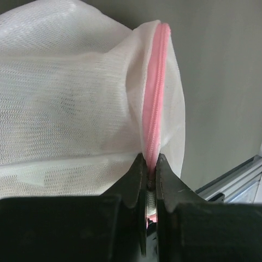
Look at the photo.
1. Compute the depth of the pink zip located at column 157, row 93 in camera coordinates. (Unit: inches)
around 4.9 in
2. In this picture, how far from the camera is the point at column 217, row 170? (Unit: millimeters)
around 423 mm
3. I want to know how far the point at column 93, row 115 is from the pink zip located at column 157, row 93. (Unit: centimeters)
around 5.7 cm
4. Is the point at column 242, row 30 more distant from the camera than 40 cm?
no
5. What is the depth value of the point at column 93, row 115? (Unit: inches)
around 6.3 in
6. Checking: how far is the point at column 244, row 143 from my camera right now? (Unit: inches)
around 17.9 in
